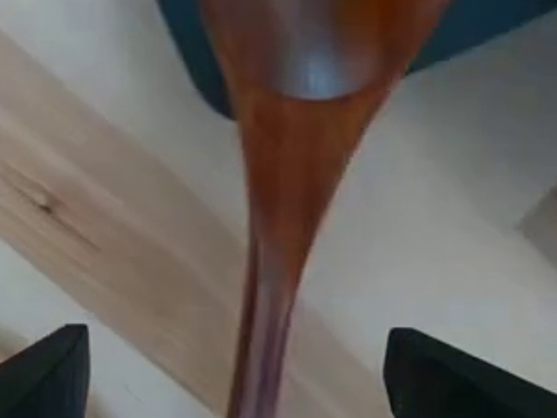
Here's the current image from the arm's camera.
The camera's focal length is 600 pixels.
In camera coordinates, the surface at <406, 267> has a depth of 162 millimetres.
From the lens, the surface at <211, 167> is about 146 millimetres away.
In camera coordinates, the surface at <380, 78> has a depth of 94 millimetres.
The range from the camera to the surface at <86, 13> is 134 millimetres.
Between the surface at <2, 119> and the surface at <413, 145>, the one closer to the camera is the surface at <2, 119>.
